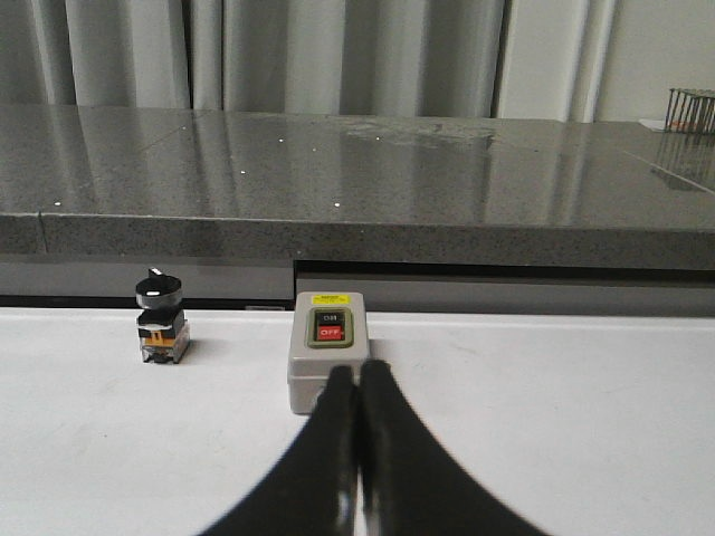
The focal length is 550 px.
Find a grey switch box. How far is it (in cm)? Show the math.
Location: (329, 337)
Edges: (289, 353), (369, 353)
Size in pixels = 369 − 289 = 80 px
Physical size ≈ 5.6 cm
Depth = focal length × physical size / size in pixels = 550 × 5.6 / 80 = 38.5 cm
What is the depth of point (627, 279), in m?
0.54
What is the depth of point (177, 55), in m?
1.03
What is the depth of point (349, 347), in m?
0.39
